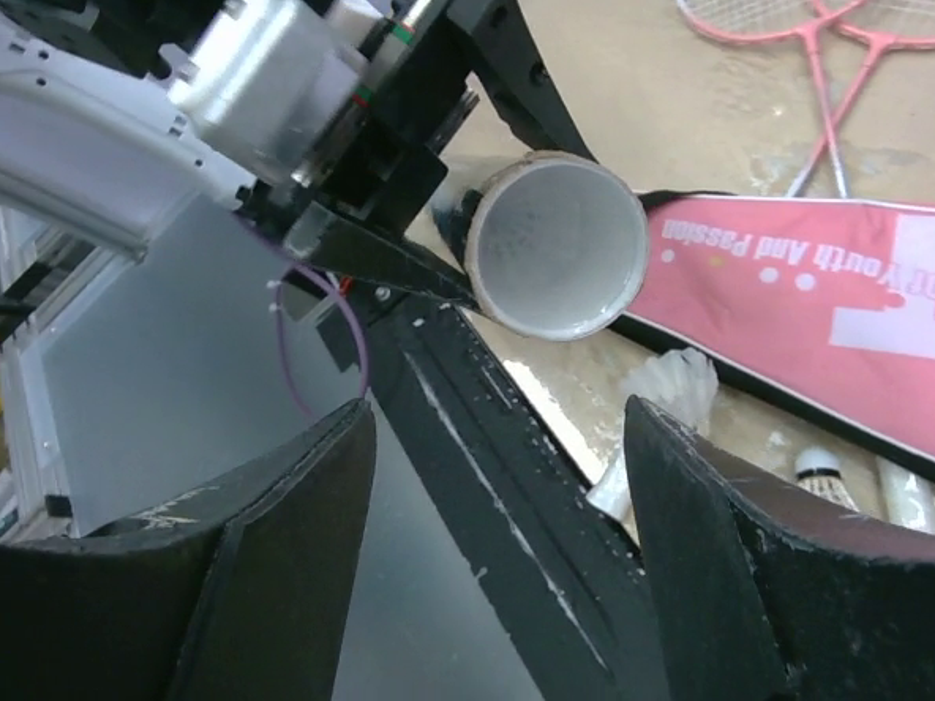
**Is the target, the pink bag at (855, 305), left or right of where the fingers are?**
Right.

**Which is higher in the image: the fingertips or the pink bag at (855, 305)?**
The pink bag at (855, 305).

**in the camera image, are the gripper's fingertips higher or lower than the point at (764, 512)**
Higher.

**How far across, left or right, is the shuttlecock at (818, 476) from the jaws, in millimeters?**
Right by 199 millimeters.

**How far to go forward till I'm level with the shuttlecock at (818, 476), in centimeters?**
9.6 centimeters.

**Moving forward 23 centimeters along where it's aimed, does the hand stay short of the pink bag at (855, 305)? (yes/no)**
No.

